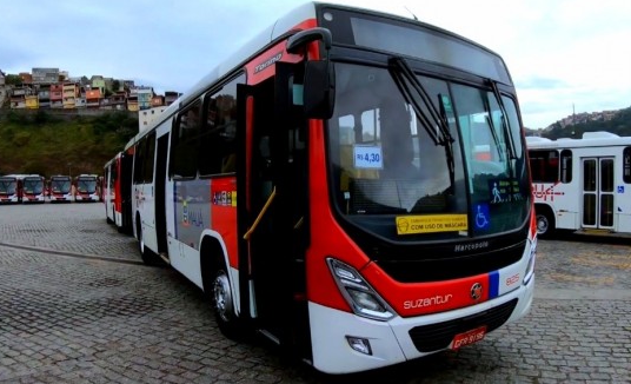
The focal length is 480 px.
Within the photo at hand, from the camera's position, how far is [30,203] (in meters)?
41.5

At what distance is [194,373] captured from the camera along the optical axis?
429cm

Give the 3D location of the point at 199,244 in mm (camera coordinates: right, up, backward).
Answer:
(-1401, -632, -5785)

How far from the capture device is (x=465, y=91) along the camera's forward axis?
4097mm

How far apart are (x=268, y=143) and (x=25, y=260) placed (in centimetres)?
904

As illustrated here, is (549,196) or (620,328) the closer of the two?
(620,328)

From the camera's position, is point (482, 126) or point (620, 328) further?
point (620, 328)

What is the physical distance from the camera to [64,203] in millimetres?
42546

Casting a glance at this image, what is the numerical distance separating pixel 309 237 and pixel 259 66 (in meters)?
1.74

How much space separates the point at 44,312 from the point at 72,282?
6.71ft

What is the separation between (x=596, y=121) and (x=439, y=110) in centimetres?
2924

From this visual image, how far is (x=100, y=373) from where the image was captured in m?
4.30

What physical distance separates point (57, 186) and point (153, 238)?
127 feet

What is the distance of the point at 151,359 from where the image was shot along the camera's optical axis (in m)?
4.62

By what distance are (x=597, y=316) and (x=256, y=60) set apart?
5.08 m

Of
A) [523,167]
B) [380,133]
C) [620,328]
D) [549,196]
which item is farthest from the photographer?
[549,196]

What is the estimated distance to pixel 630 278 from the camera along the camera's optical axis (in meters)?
8.43

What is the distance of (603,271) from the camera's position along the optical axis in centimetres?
908

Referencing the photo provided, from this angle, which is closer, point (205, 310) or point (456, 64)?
point (456, 64)

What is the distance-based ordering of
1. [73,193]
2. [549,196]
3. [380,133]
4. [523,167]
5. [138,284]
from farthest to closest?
[73,193] → [549,196] → [138,284] → [523,167] → [380,133]

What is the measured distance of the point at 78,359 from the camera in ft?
15.2

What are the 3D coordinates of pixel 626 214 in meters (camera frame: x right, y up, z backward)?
(7.82, -0.58, -12.57)

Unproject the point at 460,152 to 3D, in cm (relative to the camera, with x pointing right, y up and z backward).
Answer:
(112, 30, -380)
